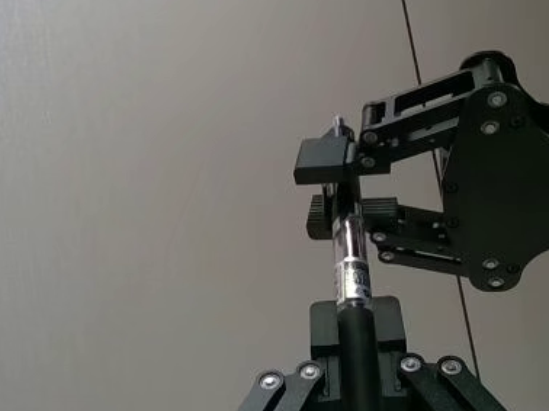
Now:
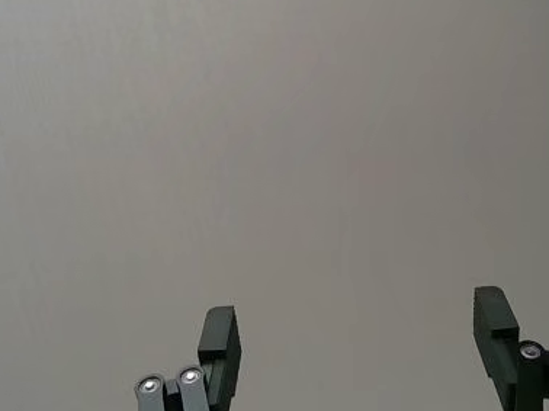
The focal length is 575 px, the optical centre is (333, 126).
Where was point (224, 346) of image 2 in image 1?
on the gripper
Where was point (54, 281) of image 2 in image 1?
out of view
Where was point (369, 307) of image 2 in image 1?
out of view
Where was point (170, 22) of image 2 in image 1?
out of view
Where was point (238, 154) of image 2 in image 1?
out of view
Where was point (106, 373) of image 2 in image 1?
out of view
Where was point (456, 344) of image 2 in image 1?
out of view
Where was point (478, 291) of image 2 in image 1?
on the gripper
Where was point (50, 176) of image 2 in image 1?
out of view
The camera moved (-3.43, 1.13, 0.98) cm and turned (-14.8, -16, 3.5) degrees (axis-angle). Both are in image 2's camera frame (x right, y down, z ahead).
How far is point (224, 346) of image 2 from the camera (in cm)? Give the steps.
Match in image 1: it moves with the camera, so can't triangulate
Depth by eye ≈ 15.8 cm
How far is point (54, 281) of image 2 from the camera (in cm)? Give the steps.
Match in image 1: out of view, so can't triangulate
Depth by eye ≈ 30.8 cm
